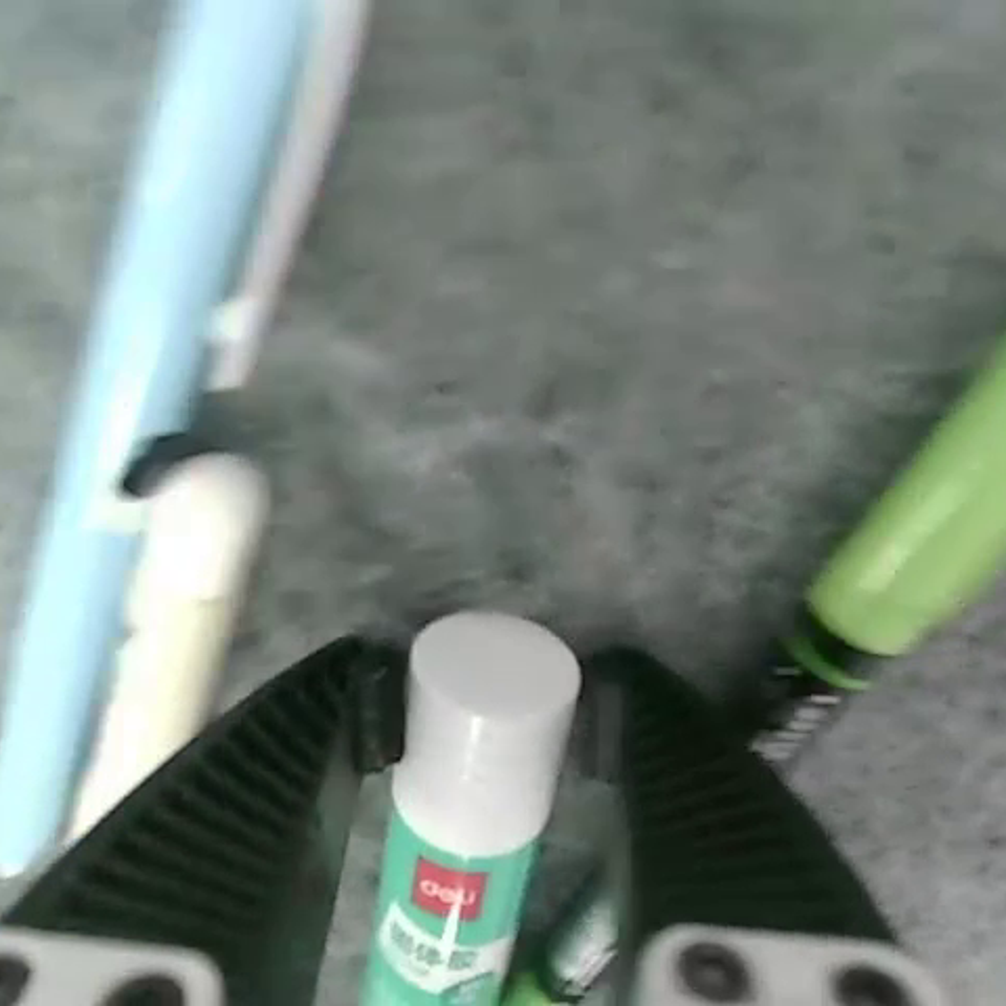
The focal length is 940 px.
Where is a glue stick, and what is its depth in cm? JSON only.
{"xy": [468, 820], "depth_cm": 11.4}
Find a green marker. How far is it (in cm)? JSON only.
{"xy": [963, 493], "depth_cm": 10.1}
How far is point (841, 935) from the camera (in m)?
0.079
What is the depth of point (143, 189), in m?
0.094
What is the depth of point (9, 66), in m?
0.096
